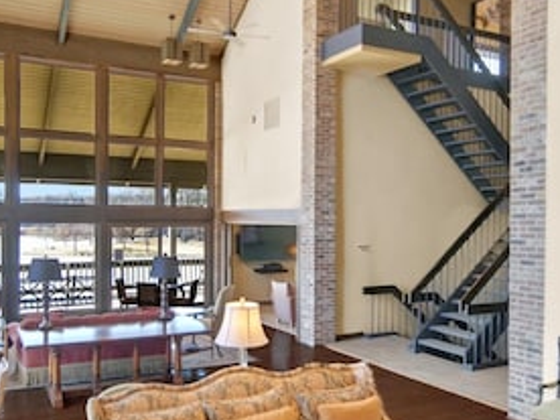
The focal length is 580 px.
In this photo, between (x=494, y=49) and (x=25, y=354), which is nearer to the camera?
(x=25, y=354)

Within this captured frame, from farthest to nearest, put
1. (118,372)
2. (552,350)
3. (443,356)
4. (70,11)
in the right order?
(70,11), (443,356), (118,372), (552,350)

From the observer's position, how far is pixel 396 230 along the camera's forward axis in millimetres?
9547

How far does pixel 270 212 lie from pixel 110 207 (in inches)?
127

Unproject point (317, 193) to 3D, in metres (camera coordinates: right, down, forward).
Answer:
(0.56, -0.26, 8.69)

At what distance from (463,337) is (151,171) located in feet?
21.3

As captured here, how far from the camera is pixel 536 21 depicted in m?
5.58

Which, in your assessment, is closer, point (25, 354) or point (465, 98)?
point (25, 354)

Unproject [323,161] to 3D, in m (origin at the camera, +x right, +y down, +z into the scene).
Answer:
(0.65, -0.75, 8.69)

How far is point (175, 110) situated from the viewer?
1158 cm

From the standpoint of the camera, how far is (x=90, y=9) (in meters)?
9.99

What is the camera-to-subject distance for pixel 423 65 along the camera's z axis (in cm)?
874

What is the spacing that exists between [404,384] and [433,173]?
4.15 metres

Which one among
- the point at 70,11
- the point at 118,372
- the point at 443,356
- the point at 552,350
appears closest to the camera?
the point at 552,350

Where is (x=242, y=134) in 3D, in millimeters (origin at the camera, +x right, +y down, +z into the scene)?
(-725, -1450, 10887)

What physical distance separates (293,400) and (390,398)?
2.82 m

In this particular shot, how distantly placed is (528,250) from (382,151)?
3.97m

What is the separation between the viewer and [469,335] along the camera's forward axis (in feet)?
26.2

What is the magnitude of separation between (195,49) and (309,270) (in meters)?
4.29

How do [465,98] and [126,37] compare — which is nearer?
[465,98]

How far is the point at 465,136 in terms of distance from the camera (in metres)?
9.56

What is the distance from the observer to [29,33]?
10098 mm

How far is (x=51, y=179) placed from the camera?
34.3 feet
